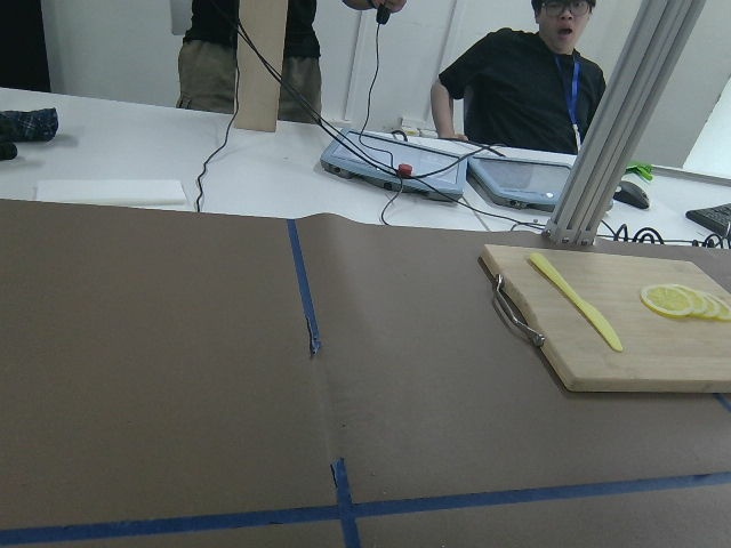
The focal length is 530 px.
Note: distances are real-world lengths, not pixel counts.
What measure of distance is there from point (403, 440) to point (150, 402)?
0.19 meters

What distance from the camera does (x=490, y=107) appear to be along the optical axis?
1682mm

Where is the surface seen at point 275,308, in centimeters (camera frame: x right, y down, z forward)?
(-8.7, 3.1, 51.4)

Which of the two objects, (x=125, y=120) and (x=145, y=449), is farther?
(x=125, y=120)

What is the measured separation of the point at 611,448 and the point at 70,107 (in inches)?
45.85

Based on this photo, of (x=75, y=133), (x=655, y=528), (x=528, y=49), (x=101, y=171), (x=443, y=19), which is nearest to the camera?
(x=655, y=528)

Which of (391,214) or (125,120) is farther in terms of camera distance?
(125,120)

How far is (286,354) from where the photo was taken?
0.46 metres

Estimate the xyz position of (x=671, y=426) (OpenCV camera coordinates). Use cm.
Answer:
(27.6, 13.6, 48.0)

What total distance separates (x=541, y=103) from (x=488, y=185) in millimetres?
704

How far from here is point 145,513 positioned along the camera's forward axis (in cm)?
32.4

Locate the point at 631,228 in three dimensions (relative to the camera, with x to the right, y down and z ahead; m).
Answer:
(0.565, -0.103, 1.132)

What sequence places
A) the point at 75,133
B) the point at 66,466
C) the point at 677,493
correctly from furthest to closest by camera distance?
1. the point at 75,133
2. the point at 677,493
3. the point at 66,466

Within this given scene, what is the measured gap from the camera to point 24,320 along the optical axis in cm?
43.9

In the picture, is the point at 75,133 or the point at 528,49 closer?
the point at 75,133

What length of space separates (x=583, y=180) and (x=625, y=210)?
0.61m

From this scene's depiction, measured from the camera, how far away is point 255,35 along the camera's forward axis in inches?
43.07

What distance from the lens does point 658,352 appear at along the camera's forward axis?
54.5 centimetres

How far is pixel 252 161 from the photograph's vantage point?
105.4 centimetres

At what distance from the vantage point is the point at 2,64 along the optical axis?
197.1 centimetres

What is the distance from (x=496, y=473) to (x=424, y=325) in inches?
6.78

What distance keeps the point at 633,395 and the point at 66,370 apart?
49.6 centimetres

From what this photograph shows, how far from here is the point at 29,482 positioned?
0.33 meters
